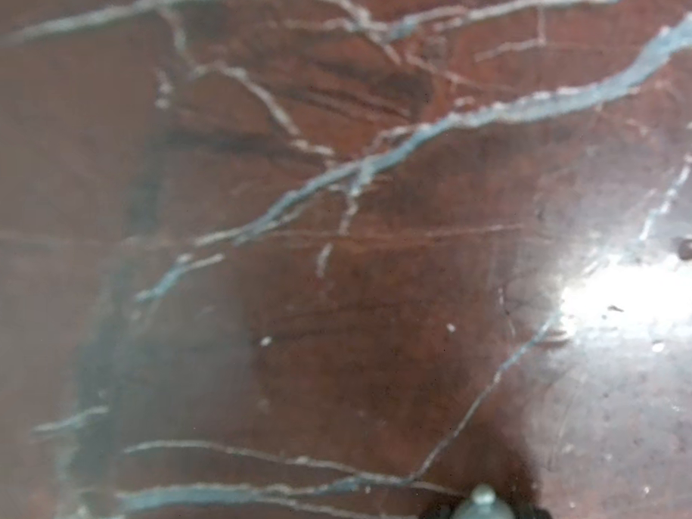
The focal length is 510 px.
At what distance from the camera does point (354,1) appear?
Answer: 6.1 cm
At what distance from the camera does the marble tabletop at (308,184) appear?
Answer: 7.2 cm
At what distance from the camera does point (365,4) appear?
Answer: 6.1 cm
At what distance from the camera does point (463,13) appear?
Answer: 6.0 cm
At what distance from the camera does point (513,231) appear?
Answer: 7.0 cm
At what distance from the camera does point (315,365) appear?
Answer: 8.4 cm
